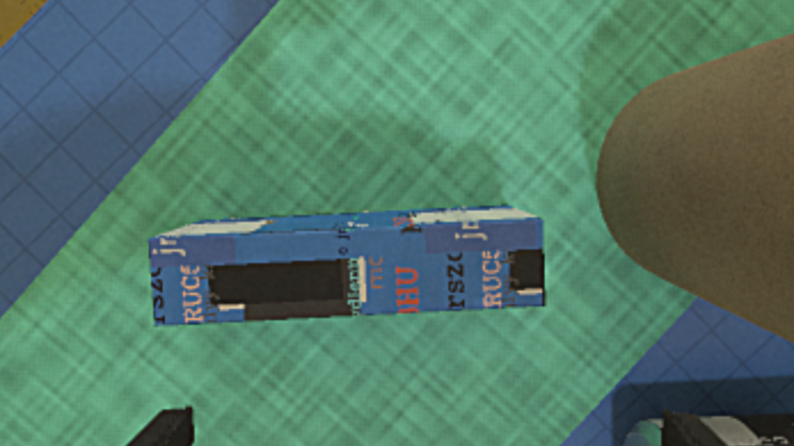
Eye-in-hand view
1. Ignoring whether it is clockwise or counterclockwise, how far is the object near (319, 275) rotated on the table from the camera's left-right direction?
3°
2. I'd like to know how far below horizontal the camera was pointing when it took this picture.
84°
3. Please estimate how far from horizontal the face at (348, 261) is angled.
0°
